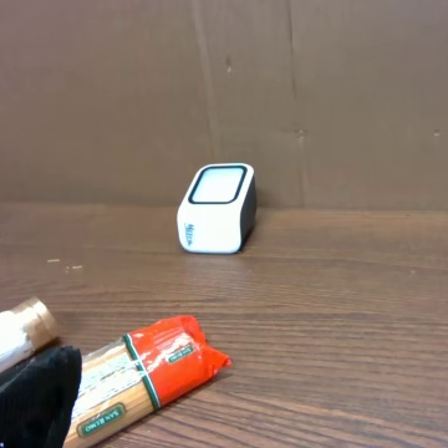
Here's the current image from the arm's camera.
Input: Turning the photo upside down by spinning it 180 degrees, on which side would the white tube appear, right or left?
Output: Right
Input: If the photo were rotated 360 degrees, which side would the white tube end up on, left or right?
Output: Left
